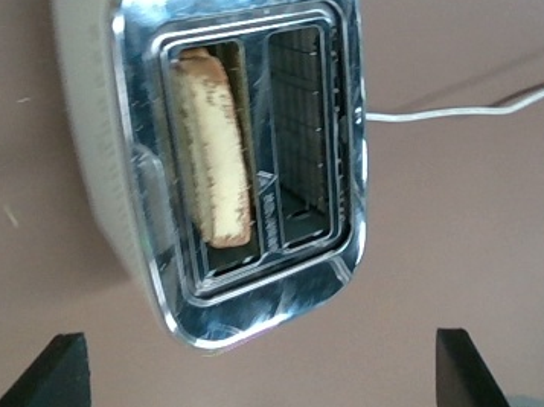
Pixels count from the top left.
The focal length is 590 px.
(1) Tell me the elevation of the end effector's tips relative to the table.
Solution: I'd estimate 341 millimeters.
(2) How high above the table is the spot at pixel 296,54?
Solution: It's 154 millimeters up.
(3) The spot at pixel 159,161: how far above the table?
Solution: It's 177 millimeters up.
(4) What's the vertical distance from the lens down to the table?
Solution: The camera is at 466 millimeters.
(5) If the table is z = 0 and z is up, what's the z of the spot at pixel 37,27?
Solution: It's 0 millimeters up.
